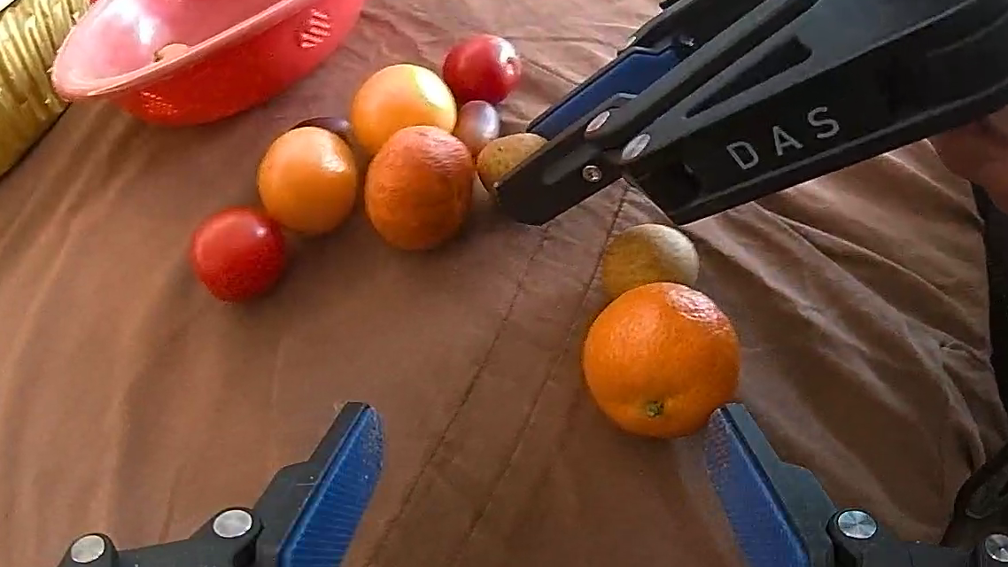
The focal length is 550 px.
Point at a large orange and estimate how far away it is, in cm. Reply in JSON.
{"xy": [660, 353], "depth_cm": 11.7}
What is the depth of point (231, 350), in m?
0.155
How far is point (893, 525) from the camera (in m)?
0.118
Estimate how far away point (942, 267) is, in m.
0.165
